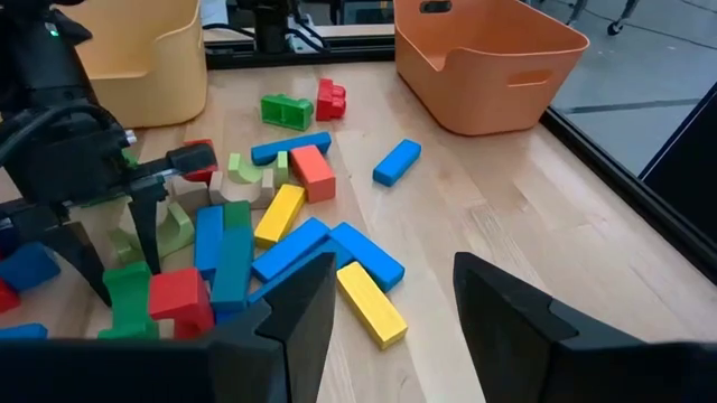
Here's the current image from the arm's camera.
Which object lies further away from the lens, the spot at (x=24, y=121) or the spot at (x=505, y=71)?
spot at (x=505, y=71)
Estimate depth: the spot at (x=70, y=289). Measure in cm. Just the number.
29.6
Guess how far the spot at (x=159, y=297) is from the lens. Measure in cm. Just the number.
23.1
Along the camera's depth axis, how much farther is the spot at (x=238, y=44) than the spot at (x=403, y=319), in cm? Just the number.
32.2
Taking 40 cm as the threshold, is the spot at (x=260, y=46) beyond it from the camera?
Yep
The spot at (x=403, y=319) and the spot at (x=70, y=289): distance, in cm? Just the number.
27.5
